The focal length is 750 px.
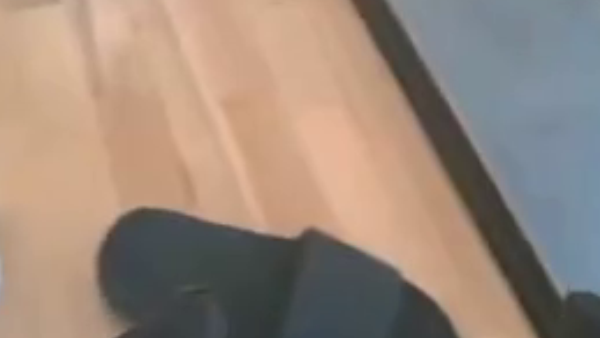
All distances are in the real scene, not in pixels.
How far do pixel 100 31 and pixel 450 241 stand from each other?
0.33 m

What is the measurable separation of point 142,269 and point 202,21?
0.26 meters

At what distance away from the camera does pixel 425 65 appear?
625mm

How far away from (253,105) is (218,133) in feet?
0.13

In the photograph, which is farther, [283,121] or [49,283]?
[283,121]

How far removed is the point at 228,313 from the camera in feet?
1.51

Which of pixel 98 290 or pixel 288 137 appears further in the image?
pixel 288 137

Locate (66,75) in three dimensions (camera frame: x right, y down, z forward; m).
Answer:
(-0.182, -0.072, 0.598)

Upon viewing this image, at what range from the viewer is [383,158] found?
0.58 meters

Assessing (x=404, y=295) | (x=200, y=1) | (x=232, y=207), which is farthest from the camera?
(x=200, y=1)

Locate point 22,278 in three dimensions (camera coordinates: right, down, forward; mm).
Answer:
(-181, 72, 492)

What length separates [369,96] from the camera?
619mm

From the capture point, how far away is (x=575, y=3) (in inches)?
81.41

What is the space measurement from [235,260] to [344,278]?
7.4 centimetres

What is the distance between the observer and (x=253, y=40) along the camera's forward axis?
0.64 m

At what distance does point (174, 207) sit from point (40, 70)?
16.5 cm

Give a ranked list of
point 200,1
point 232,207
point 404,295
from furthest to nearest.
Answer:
point 200,1, point 232,207, point 404,295

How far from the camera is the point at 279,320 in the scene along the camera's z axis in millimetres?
439

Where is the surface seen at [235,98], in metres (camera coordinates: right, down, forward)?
(-0.051, -0.055, 0.602)

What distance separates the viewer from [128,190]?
54.0 cm

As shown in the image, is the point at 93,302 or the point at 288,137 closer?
the point at 93,302

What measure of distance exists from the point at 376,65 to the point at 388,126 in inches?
2.57

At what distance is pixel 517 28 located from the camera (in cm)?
198.4
